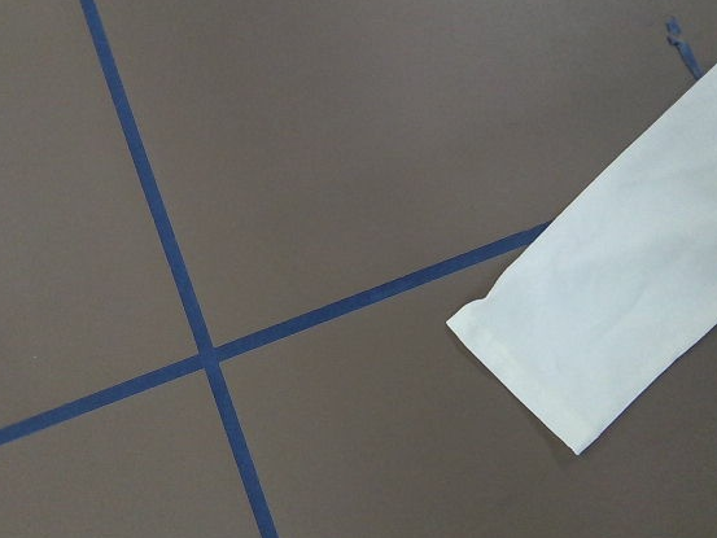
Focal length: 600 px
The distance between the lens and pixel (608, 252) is 42.0 centimetres.
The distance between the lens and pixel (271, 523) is 38.2 centimetres.
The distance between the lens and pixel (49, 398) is 38.7 centimetres.
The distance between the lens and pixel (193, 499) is 38.1 centimetres.
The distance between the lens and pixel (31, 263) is 40.0 centimetres.
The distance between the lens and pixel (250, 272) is 40.7 centimetres.
